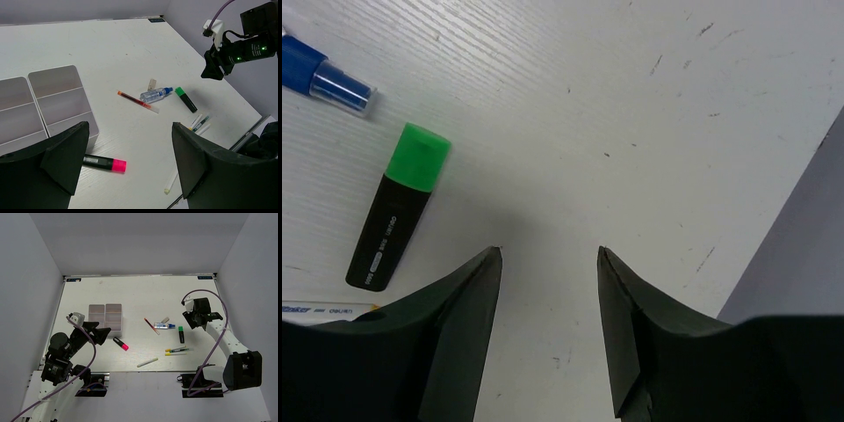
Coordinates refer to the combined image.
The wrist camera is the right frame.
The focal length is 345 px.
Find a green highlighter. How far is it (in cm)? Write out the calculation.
Location: (397, 208)
Opposite edges: (373, 201), (418, 220)
Span in the image = sqrt((418 - 373)^2 + (220 - 201)^2) = 49 px
Real span: about 2.7 cm
Distance from the camera = focal length * real span / span in the image = 345 * 2.7 / 49 = 19.0 cm
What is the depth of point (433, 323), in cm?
7.4
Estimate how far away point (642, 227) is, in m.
0.28
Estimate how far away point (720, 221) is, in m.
0.30
